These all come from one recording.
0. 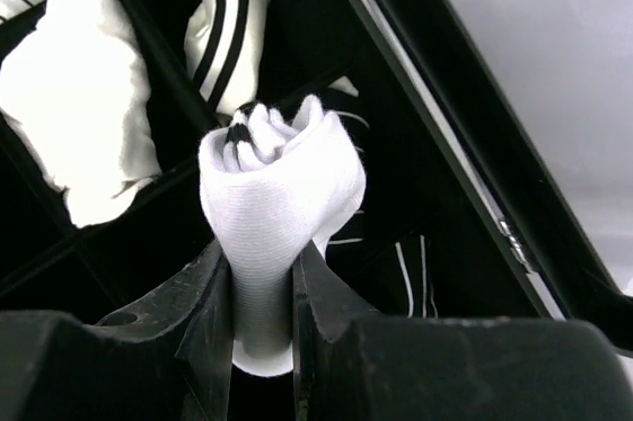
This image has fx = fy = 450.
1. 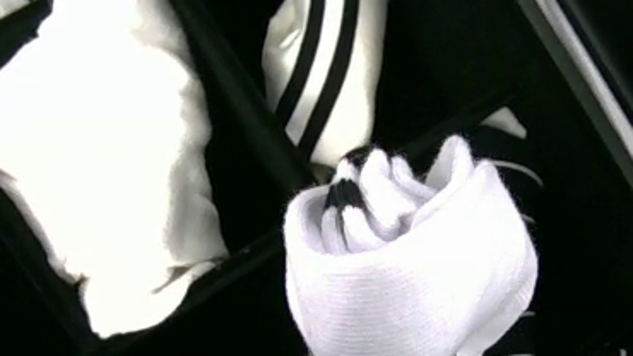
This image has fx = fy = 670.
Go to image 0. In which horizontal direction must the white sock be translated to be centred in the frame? right
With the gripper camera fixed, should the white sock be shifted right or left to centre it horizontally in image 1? right
